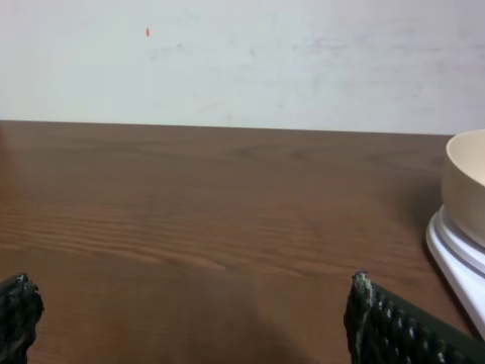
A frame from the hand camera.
Is the bowl at <483, 192> less than 21 inches away from the gripper tips or not? (yes/no)

Yes.

